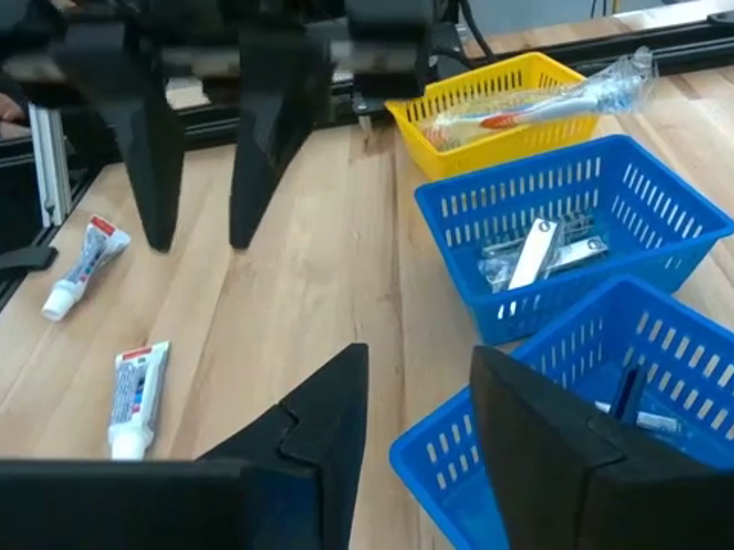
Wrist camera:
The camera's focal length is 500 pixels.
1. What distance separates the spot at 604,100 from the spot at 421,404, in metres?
Roughly 0.234 metres in a straight line.
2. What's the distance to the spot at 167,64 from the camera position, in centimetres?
About 20.6 centimetres.
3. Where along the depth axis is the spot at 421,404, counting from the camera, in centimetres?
27.9 centimetres from the camera.
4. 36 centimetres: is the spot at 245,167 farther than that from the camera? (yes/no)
no
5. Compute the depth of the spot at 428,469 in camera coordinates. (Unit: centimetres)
I'd estimate 21.9 centimetres.
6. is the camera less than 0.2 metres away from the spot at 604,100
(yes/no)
no
